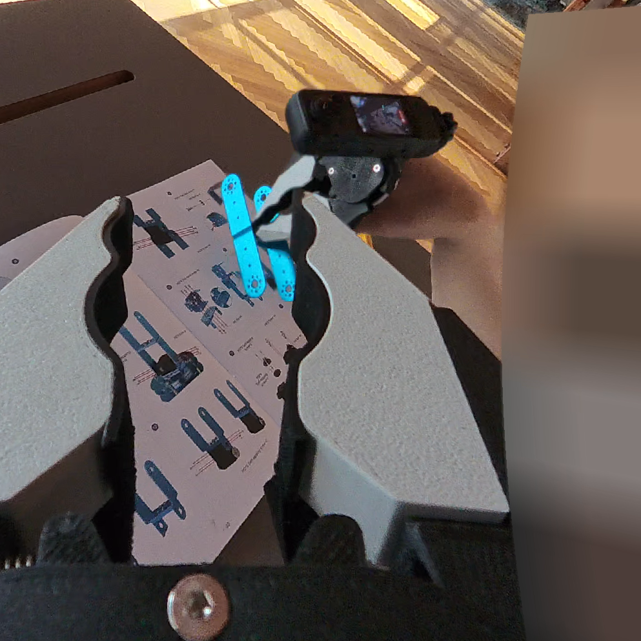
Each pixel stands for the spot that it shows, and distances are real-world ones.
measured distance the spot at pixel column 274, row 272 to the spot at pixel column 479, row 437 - 18 in
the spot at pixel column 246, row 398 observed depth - 18 in
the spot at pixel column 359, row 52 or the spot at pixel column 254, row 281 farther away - the spot at pixel column 359, row 52
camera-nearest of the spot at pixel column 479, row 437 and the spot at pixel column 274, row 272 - the spot at pixel column 479, row 437
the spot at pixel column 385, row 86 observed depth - 173 in
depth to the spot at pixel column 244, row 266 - 19 in
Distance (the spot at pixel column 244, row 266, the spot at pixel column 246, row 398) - 5 in
